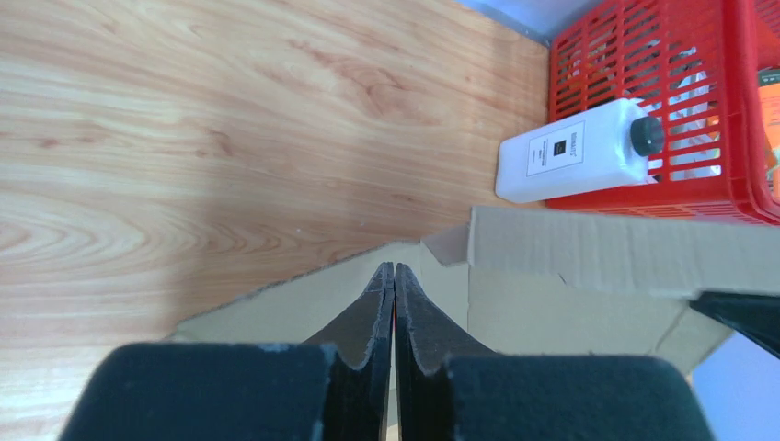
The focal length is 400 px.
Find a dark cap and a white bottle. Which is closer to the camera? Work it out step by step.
Dark cap: at (646, 126), depth: about 35.1 cm
White bottle: at (583, 155), depth: about 38.9 cm
Comparison: 35.1 < 38.9
Closer to the camera: dark cap
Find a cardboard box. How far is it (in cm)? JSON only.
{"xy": [523, 266], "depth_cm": 17.3}
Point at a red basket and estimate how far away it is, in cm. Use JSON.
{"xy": [675, 54], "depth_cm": 39.8}
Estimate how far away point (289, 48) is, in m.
0.372
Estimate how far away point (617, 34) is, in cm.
46.6
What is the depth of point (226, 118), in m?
0.337
